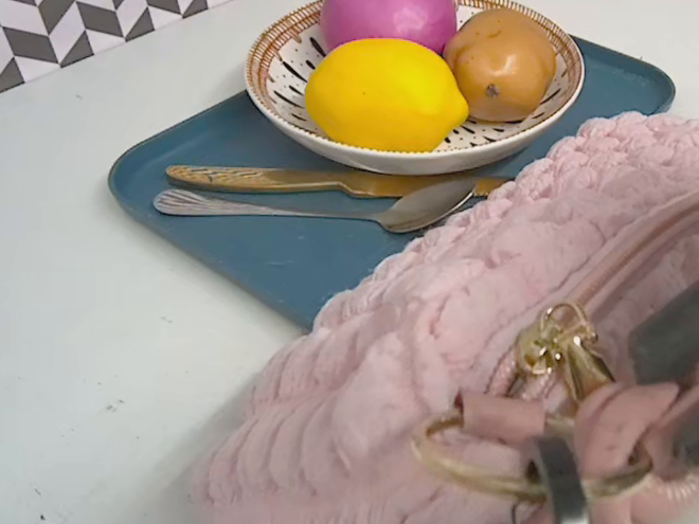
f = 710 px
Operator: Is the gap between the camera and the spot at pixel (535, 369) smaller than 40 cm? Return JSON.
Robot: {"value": true}
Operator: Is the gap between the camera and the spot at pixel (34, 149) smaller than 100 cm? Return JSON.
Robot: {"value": true}
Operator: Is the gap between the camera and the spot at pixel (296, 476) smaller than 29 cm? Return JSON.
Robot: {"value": true}
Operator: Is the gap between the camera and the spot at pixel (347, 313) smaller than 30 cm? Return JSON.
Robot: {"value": true}
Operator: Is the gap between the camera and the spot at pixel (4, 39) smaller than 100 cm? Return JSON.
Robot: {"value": true}
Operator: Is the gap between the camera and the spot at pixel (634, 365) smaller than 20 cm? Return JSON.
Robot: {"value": true}
